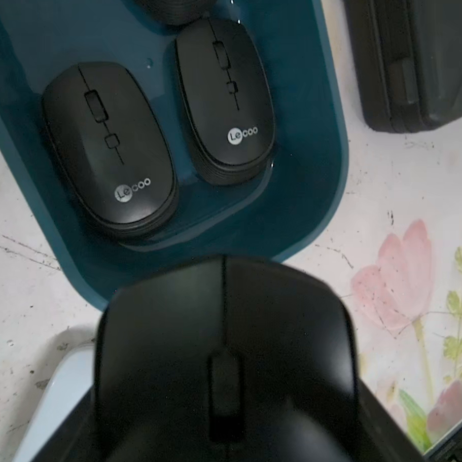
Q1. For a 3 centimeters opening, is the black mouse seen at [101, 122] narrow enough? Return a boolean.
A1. false

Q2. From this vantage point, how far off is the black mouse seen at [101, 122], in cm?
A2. 17.9

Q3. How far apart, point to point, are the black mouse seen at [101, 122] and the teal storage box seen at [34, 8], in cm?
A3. 6.8

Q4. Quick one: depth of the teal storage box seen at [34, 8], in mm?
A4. 181

